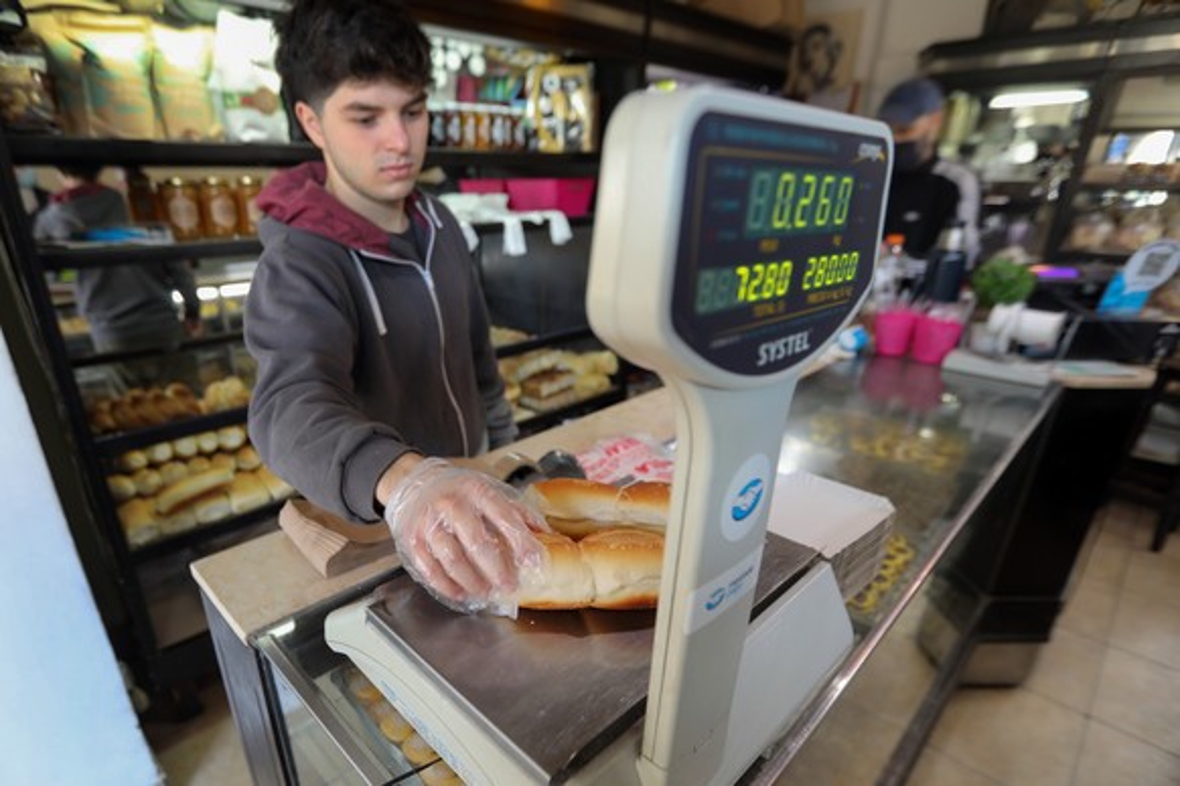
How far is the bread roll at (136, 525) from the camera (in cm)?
187.4
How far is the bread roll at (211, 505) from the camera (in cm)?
203.9
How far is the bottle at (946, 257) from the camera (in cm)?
213.9
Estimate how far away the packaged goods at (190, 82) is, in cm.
179.0
